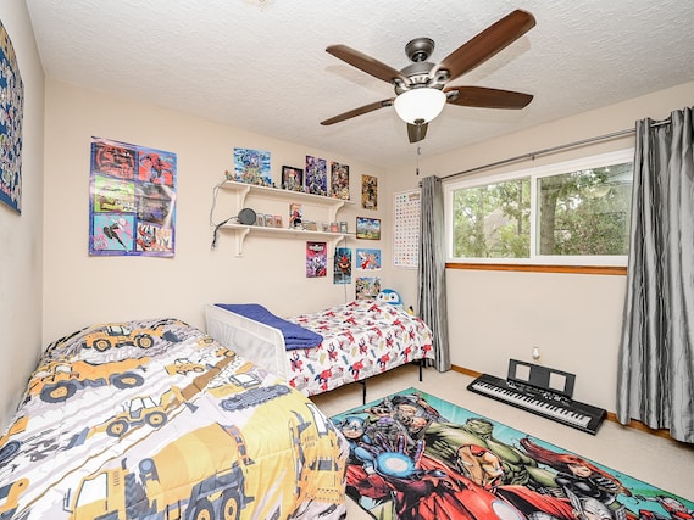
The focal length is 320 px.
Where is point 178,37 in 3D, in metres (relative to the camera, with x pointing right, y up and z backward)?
(-0.88, 1.17, -1.64)

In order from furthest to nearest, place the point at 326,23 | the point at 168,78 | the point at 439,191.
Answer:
1. the point at 439,191
2. the point at 168,78
3. the point at 326,23

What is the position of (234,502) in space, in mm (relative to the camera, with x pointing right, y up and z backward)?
(-354, -761, -992)

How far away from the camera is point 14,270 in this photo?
128 centimetres

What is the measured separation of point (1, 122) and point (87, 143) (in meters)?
1.31

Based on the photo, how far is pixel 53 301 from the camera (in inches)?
80.3

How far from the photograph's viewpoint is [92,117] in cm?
216

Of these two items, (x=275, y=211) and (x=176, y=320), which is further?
(x=275, y=211)

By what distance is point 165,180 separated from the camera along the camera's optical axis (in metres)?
2.45

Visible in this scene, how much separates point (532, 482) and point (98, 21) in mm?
3265

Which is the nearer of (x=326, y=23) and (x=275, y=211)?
(x=326, y=23)

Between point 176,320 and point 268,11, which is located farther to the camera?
point 176,320

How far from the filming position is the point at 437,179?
3467mm

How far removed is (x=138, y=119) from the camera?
2337 millimetres

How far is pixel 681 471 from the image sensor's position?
191 cm

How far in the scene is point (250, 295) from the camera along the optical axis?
2.97 metres

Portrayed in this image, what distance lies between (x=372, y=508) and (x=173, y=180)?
8.37 ft

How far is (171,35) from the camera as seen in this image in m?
1.63

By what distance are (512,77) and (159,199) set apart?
8.57 feet

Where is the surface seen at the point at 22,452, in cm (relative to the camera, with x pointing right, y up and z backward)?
(-102, -60, -96)

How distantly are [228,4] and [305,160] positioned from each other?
1.88 meters

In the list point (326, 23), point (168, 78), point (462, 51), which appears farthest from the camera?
point (168, 78)

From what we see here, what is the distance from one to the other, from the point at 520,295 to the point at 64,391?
3247 mm
